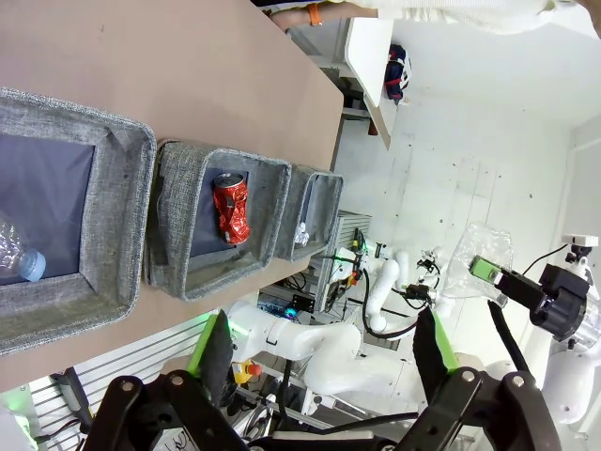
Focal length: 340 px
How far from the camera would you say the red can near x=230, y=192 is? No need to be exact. About 55 centimetres.
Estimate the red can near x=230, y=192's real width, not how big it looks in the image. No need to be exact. About 5 centimetres.
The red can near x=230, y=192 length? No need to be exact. About 13 centimetres.
